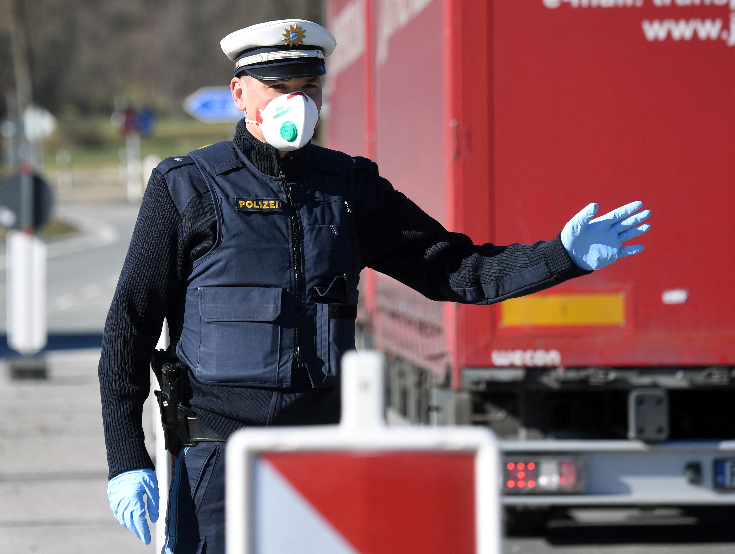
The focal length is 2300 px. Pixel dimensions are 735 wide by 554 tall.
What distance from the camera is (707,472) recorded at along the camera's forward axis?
9.69 m

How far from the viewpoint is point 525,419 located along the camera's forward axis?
10.0m

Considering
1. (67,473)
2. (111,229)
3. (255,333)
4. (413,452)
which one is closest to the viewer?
(413,452)

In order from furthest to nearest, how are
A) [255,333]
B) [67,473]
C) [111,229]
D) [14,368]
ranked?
[111,229] → [14,368] → [67,473] → [255,333]

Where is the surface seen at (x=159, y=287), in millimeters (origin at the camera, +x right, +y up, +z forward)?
(-492, -25, 5441)

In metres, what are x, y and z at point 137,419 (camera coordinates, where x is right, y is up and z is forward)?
(-0.55, -0.34, 5.47)

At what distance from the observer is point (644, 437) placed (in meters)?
9.45

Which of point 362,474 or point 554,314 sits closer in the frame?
point 362,474

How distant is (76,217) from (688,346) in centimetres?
7013

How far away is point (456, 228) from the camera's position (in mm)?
9312

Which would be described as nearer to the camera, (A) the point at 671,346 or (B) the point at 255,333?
(B) the point at 255,333

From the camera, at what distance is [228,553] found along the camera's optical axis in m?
3.62

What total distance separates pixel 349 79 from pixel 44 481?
4046 millimetres

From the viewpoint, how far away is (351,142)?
16.7 meters

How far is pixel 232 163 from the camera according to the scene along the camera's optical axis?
5.62 m

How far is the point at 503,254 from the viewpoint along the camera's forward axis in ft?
19.6

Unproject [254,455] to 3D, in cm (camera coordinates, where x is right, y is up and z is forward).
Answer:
(-17, -28, 357)

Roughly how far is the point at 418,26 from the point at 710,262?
6.38 feet

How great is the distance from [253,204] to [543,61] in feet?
13.0

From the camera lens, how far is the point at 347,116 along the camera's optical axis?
17.2 metres

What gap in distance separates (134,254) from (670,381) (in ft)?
14.9

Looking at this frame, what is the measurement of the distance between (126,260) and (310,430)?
2015 mm
